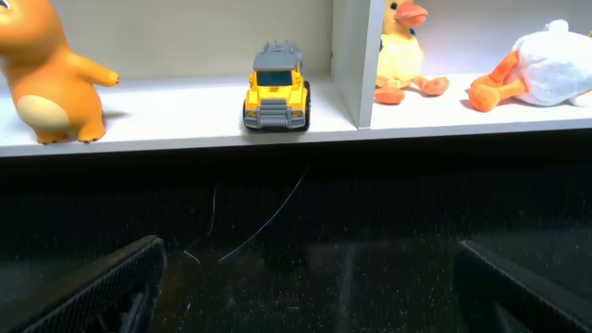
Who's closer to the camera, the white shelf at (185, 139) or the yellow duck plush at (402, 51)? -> The white shelf
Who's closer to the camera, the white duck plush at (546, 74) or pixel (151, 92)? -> The white duck plush at (546, 74)
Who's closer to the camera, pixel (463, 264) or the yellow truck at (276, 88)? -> Pixel (463, 264)
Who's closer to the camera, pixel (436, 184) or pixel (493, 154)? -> Pixel (436, 184)
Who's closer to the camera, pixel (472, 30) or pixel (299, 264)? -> Pixel (299, 264)
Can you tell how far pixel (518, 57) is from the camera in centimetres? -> 30.5 cm
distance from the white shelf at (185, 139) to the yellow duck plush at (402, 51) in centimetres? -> 25.8 cm
